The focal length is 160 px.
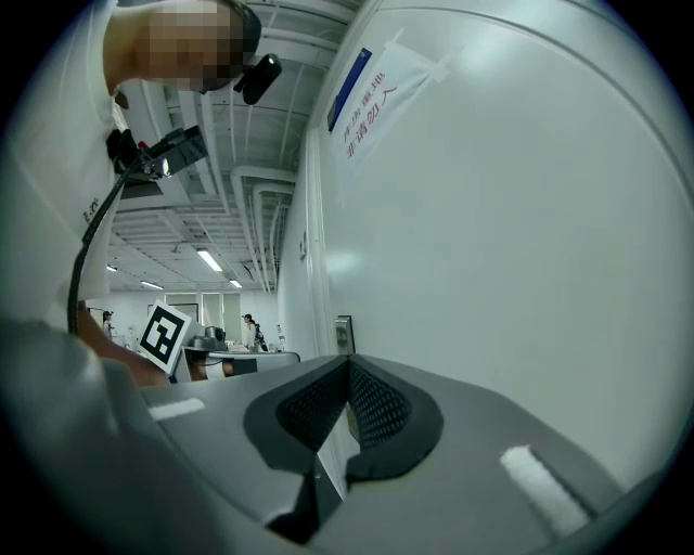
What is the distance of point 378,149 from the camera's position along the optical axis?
0.227 metres

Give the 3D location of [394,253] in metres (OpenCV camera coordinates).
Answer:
(0.061, -0.029, 0.212)

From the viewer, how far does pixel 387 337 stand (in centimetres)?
22.5

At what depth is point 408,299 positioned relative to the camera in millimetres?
190

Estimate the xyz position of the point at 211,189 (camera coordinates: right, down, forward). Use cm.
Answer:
(-114.9, -72.4, 104.6)

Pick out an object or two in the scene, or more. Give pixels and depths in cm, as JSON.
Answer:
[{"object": "lock plate", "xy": [345, 335], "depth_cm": 33.5}]

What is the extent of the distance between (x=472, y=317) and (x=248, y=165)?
4.874 feet

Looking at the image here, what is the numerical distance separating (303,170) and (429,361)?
107.8cm

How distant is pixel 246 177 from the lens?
1.068m

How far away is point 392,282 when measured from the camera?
218 mm

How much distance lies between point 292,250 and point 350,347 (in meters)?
0.965

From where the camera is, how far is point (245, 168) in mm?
932

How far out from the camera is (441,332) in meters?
0.145

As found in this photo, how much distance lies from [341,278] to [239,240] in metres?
2.386

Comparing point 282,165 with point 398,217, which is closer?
point 398,217

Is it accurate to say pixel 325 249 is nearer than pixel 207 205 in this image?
Yes

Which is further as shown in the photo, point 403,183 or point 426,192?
point 403,183

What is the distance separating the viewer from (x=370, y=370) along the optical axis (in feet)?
0.275
